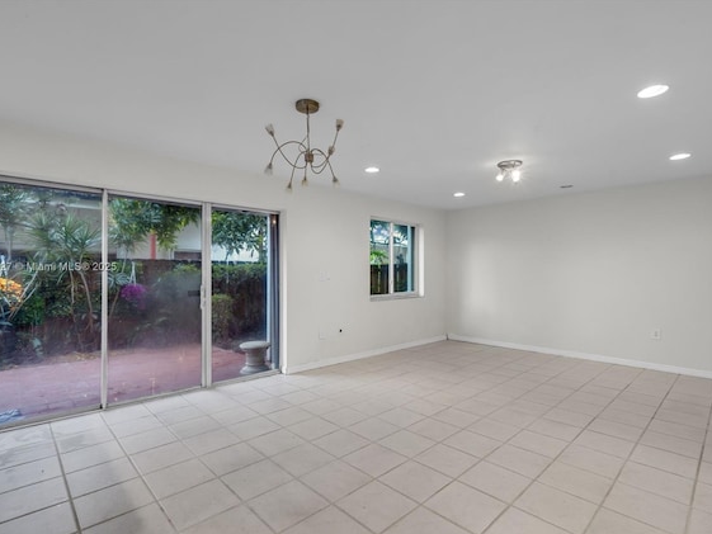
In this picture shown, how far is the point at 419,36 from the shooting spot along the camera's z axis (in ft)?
6.00

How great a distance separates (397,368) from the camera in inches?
192

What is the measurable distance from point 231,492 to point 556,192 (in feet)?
17.5

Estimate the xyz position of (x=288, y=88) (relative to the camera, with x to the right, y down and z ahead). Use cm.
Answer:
(-42, -112, 234)

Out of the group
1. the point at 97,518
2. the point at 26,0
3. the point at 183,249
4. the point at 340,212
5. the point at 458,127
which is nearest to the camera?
the point at 26,0

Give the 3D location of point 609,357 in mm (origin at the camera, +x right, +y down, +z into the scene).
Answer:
(3487, 1237, 5092)

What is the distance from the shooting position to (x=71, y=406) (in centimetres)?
336

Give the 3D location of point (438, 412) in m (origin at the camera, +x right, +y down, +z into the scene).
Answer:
(0.74, 1.31, 3.36)

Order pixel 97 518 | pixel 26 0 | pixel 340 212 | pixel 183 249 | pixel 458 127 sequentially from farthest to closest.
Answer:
pixel 340 212, pixel 183 249, pixel 458 127, pixel 97 518, pixel 26 0

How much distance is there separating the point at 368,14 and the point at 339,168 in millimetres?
2445

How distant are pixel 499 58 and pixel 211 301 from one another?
3514 mm

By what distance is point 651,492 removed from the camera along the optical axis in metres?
2.15

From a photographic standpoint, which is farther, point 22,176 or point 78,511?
point 22,176

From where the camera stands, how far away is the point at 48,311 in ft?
10.6

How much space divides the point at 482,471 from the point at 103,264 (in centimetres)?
358

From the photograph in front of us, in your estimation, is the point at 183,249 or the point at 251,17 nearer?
the point at 251,17

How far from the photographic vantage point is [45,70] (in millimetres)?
2159

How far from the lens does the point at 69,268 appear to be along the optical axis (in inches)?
131

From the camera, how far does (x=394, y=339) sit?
5.98 metres

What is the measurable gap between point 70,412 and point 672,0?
4.87 m

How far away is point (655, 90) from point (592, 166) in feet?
5.92

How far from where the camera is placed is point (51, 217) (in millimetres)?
3262

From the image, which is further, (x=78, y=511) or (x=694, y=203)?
(x=694, y=203)
